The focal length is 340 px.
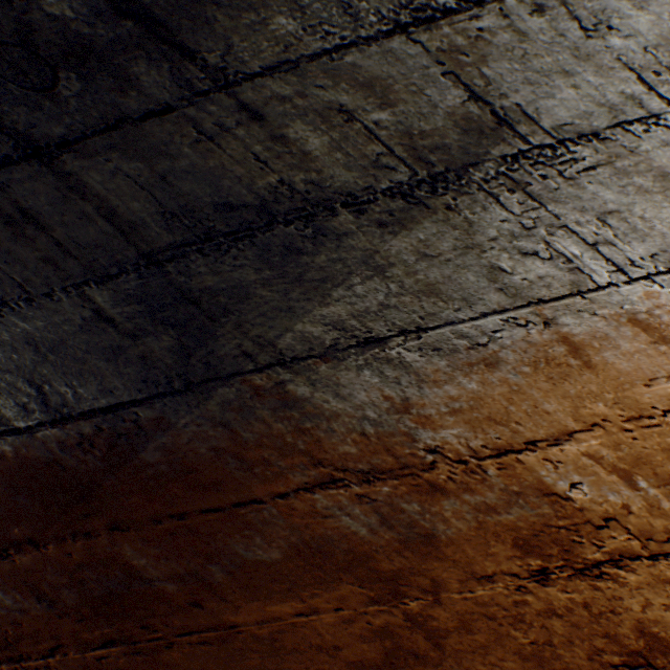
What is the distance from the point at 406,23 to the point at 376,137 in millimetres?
196

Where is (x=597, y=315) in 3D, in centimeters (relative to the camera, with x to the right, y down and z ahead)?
(50, -4, 64)

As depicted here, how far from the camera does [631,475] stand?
25.7 inches

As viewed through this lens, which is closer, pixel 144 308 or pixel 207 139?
pixel 207 139

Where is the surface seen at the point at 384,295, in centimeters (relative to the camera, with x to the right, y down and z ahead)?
(10, -8, 67)

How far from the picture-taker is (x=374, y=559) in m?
0.71

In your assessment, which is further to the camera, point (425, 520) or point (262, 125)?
point (425, 520)

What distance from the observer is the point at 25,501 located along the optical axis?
30.1 inches

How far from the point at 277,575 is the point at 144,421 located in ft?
1.45

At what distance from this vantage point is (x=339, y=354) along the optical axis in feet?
2.24

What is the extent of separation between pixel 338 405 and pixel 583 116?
2.32 ft

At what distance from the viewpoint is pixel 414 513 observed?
69 centimetres

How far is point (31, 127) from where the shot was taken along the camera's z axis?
0.67 meters

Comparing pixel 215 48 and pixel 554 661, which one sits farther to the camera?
pixel 554 661

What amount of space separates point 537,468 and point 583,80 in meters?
0.73

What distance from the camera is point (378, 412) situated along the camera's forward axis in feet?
2.24

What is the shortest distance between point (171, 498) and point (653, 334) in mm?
1031

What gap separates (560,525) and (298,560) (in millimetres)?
543

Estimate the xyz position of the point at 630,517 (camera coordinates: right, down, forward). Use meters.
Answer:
(0.58, 0.36, 0.66)

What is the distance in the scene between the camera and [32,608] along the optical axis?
0.79m

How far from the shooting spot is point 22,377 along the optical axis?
2.43 feet
